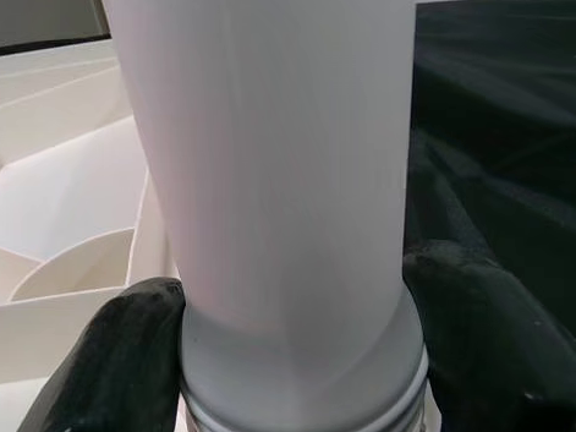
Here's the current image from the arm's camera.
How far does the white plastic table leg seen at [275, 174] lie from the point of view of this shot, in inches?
2.3 inches
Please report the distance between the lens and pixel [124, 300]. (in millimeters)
76 millimeters
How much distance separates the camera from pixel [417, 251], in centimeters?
8.5 centimeters
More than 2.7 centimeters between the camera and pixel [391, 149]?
yes
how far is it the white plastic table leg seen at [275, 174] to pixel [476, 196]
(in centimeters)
21.5 centimeters
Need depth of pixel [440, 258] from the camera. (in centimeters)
8.0 centimeters
